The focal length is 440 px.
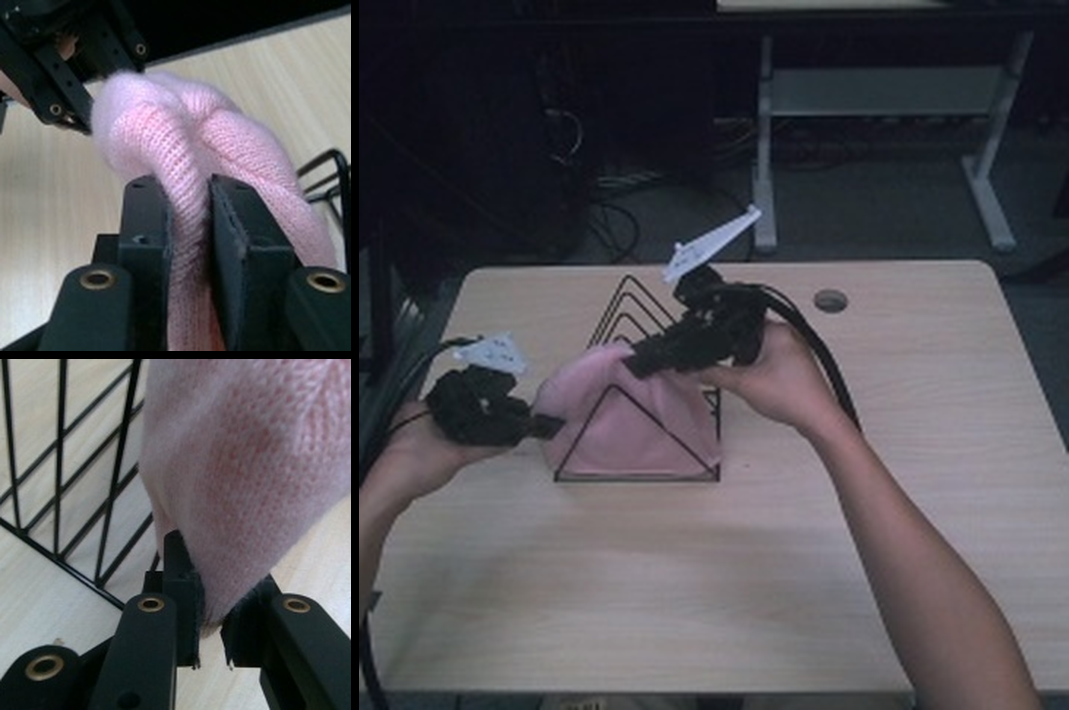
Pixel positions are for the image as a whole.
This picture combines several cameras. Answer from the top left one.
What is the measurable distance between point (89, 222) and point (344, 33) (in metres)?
0.316

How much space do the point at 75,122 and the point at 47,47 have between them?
0.128ft

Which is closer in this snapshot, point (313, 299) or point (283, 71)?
point (313, 299)

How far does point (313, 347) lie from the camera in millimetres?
62

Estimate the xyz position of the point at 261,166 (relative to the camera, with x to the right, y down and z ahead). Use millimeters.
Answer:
(24, -3, 126)

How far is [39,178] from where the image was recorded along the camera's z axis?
0.384m

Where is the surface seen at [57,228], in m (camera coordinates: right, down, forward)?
(-0.096, 0.043, 0.349)

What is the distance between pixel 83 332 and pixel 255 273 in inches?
1.24

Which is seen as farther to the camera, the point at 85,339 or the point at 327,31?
the point at 327,31

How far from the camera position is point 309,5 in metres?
1.238

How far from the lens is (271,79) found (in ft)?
1.386

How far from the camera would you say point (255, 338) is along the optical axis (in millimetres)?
79

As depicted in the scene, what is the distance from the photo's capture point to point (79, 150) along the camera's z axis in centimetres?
39.7

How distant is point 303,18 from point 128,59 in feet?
3.828

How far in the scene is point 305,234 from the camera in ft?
0.373

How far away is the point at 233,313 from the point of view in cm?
8.2

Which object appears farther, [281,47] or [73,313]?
[281,47]
